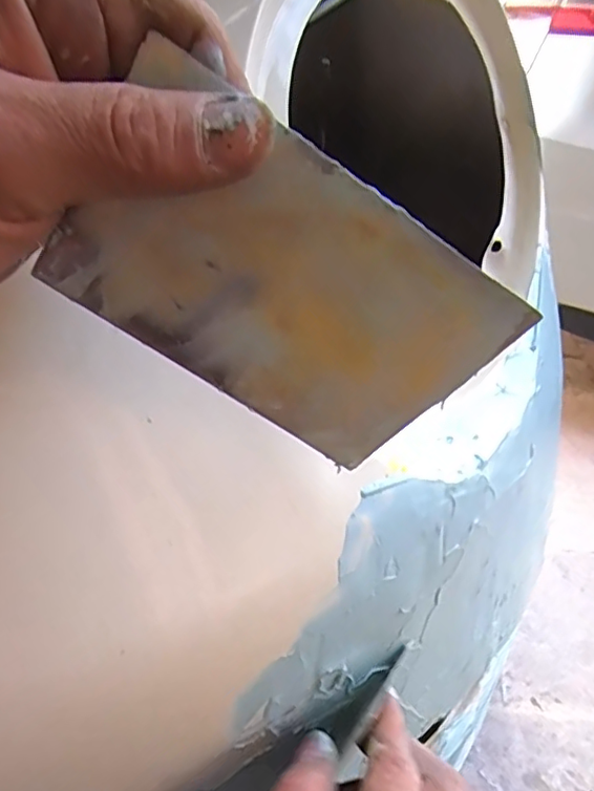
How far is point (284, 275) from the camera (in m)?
0.173
